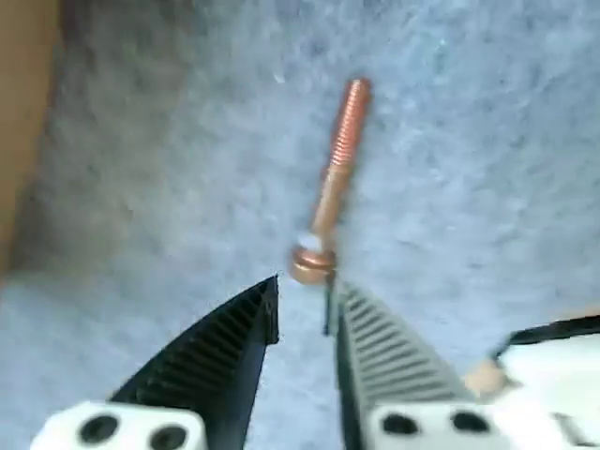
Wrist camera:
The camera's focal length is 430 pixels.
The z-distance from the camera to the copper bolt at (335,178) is 14.8 cm.
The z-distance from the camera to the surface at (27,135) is 12.2 cm.
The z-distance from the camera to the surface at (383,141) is 14.3 cm.
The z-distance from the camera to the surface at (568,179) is 16.0 cm.
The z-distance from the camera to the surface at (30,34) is 10.0 cm.
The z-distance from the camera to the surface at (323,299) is 17.9 cm.
